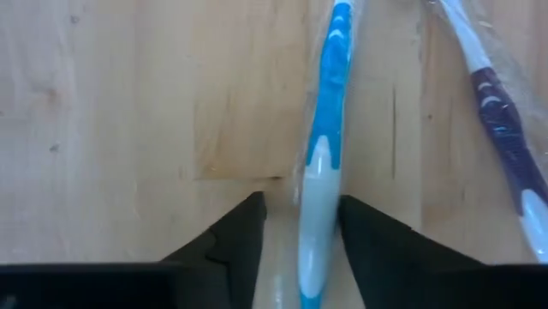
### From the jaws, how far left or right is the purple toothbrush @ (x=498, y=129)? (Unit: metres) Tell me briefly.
Approximately 0.065 m right.

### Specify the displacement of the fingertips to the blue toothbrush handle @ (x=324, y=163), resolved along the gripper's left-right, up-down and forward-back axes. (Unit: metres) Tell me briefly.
The move is 0.005 m right, 0.024 m up and 0.016 m back.

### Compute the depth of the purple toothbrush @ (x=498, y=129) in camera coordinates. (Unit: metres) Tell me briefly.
About 0.092 m from the camera.

